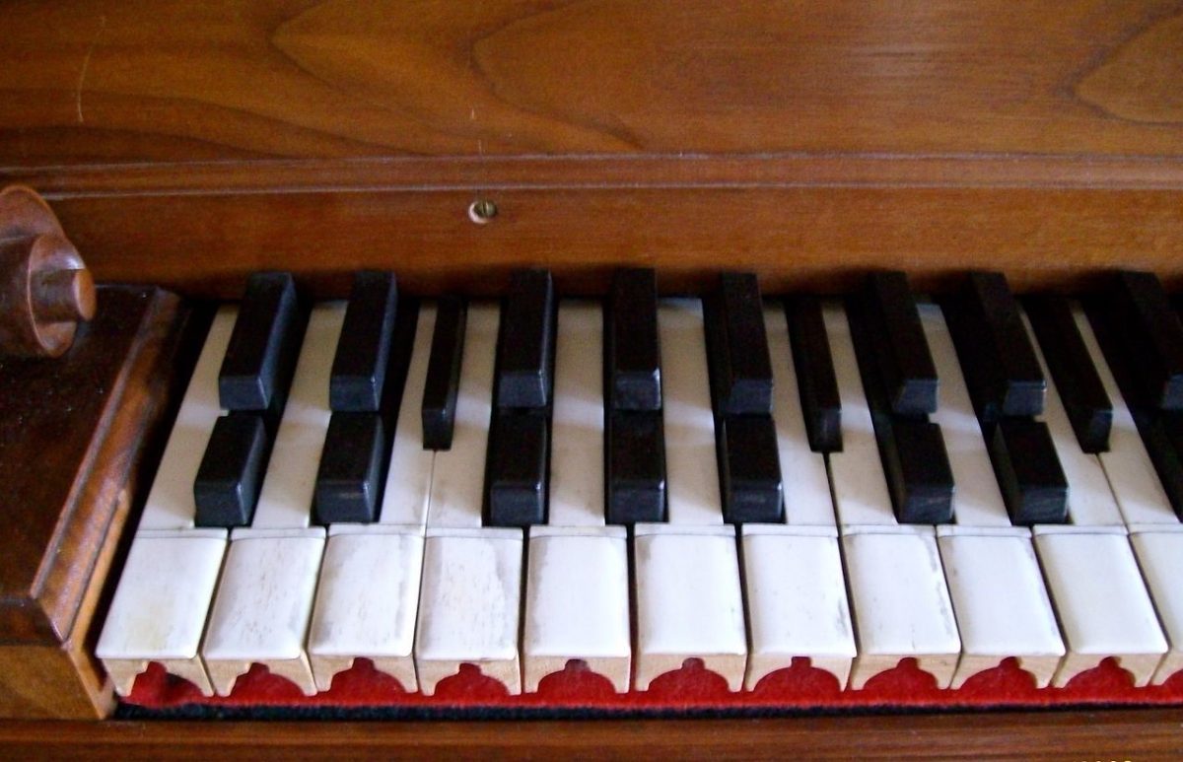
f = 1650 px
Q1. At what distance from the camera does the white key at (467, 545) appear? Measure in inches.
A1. 14.6 inches

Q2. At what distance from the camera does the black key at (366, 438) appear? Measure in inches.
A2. 15.1 inches

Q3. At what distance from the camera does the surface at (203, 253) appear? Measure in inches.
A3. 16.4 inches

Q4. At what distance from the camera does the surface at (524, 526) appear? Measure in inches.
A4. 14.8 inches

